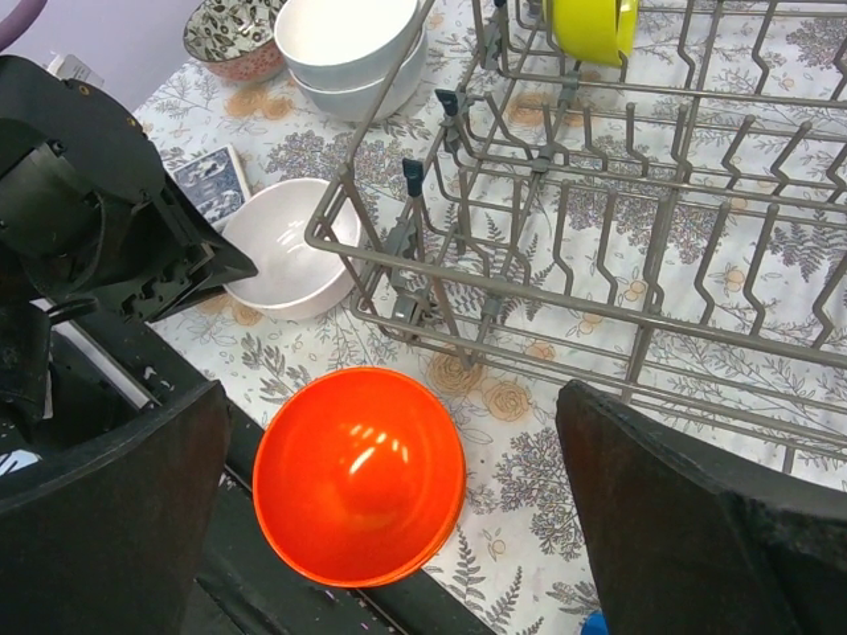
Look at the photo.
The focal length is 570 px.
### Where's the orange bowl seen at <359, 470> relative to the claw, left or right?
left

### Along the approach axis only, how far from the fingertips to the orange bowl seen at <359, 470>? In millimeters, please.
63

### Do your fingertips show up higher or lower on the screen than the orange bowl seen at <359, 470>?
higher

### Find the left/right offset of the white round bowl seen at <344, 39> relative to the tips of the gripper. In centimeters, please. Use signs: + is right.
-4.2

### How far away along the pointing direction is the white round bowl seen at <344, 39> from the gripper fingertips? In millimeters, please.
411

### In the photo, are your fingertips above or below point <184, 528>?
above

